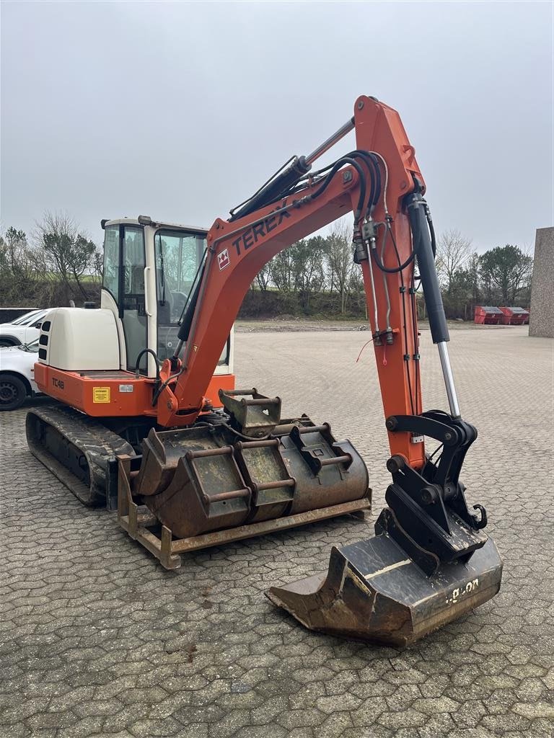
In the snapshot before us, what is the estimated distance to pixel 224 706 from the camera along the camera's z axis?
2.64m

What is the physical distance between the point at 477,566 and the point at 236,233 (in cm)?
296

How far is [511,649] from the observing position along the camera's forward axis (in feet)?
10.3

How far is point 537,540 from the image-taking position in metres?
4.69

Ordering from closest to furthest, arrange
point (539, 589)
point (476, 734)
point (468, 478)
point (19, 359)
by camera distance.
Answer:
1. point (476, 734)
2. point (539, 589)
3. point (468, 478)
4. point (19, 359)

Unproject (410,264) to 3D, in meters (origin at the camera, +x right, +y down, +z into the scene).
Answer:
(0.82, -0.65, 3.40)

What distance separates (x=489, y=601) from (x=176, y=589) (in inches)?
82.9

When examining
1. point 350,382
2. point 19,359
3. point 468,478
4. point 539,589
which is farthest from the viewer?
point 350,382

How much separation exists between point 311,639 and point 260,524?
1220mm

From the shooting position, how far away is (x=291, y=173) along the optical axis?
407 centimetres

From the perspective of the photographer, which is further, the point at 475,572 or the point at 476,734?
the point at 475,572

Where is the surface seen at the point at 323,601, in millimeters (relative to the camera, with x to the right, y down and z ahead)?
(268, 1338, 3174)

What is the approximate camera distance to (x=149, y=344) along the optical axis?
5699 mm

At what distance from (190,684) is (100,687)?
1.47ft

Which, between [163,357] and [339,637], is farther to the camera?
[163,357]

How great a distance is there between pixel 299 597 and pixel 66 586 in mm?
1637

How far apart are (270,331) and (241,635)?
31.8m

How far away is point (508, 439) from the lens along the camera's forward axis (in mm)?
8328

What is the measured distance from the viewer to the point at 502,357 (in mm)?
21000

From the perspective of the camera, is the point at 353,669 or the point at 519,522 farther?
the point at 519,522

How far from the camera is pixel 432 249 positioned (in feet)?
11.1

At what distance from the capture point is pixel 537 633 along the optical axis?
333 cm

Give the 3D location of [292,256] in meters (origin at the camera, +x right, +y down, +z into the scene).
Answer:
(1.37, -9.94, 48.59)
